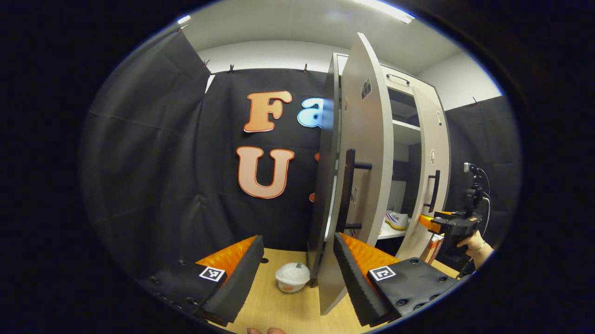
| distant one of the low shelf located at (385,234), the spot at (345,84) | The low shelf located at (385,234). |
| direct distance the spot at (173,141)–the low shelf located at (385,234) | 38.3 inches. |
| camera-to-small white bowl located at (292,277) distance | 14.9 inches. |
| estimated depth of the white shoe located at (397,219) | 17.5 inches. |
| front-most of the spot at (173,141), the spot at (239,212) | The spot at (173,141). |
| further back: the spot at (237,163) or the spot at (390,117) | The spot at (237,163). |
